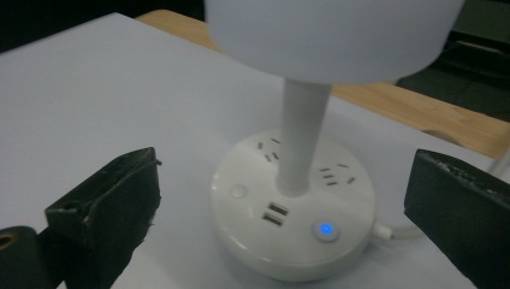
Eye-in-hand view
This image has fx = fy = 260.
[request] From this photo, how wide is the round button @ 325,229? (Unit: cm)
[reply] 1.6 cm
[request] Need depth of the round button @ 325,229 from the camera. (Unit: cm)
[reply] 16.2 cm
